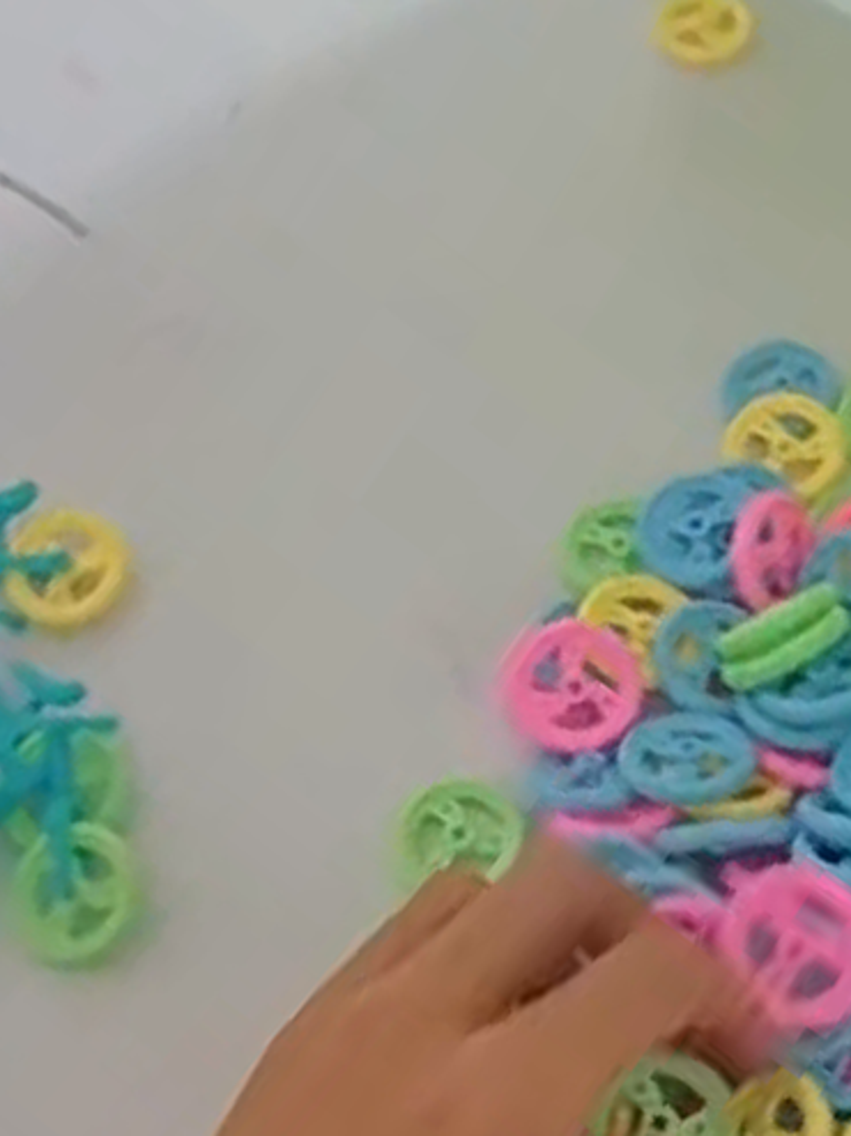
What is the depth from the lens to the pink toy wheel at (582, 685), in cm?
39.2
